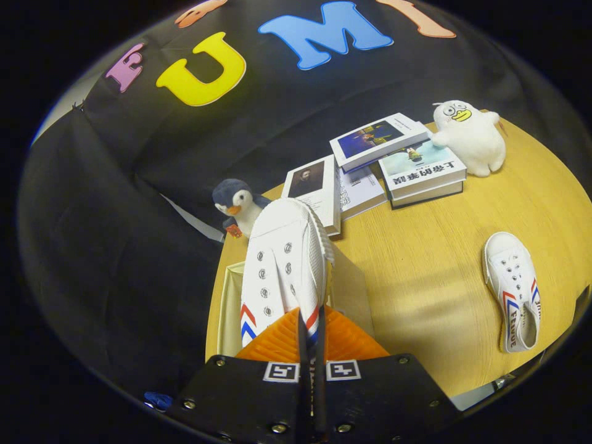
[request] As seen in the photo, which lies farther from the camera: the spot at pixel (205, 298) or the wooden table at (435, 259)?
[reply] Between the spot at pixel (205, 298) and the wooden table at (435, 259), the one lying at greater depth is the spot at pixel (205, 298).
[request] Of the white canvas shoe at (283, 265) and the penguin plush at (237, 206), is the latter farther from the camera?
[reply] Yes.
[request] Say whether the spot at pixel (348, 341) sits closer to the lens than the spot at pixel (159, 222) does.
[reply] Yes.
